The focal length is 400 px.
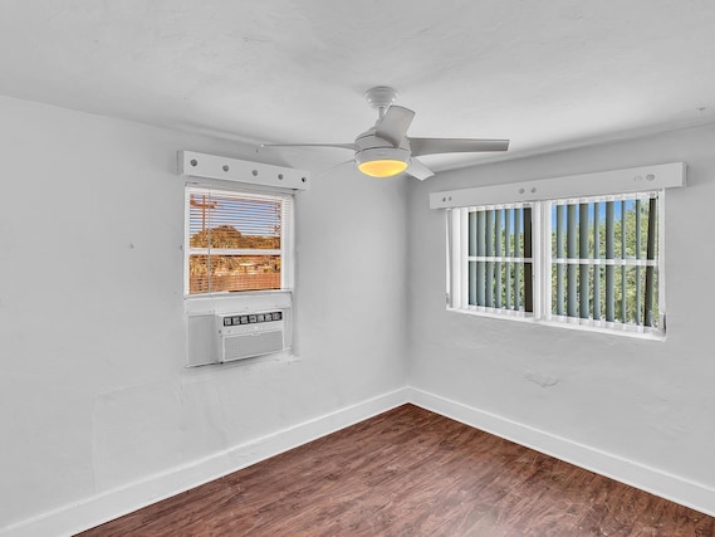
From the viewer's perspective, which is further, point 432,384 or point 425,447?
point 432,384

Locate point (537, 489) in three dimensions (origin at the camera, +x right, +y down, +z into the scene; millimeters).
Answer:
(1158, 1428, 2570)

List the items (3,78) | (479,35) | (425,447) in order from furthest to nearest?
(425,447) > (3,78) > (479,35)

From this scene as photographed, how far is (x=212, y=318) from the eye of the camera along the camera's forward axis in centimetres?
268

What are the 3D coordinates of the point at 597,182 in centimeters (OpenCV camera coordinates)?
(164, -58, 273)

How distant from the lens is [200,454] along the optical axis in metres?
2.60

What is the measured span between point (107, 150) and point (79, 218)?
0.42 metres

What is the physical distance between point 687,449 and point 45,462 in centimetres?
369

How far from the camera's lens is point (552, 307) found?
322 cm

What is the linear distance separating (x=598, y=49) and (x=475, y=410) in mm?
2894

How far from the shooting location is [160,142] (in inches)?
95.9

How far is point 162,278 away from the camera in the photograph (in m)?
2.46

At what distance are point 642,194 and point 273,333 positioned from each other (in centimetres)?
272

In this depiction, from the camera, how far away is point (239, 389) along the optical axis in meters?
2.80

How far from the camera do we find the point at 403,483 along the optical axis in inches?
103

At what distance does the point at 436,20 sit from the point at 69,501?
9.44 feet

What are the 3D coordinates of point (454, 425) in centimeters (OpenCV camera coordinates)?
(86, 139, 352)

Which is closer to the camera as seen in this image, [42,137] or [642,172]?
[42,137]

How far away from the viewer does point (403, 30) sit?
1372mm

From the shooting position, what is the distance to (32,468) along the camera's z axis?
2.02 metres

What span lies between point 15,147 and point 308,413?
255 centimetres

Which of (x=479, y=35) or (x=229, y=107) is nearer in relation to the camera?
(x=479, y=35)

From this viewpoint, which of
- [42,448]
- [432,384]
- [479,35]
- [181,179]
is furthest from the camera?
[432,384]
